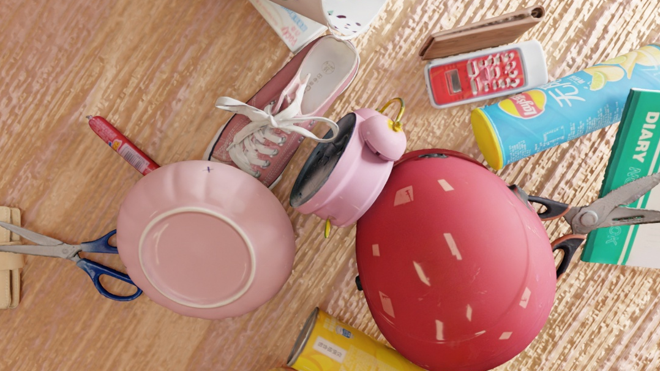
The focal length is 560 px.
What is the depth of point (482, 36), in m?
0.580
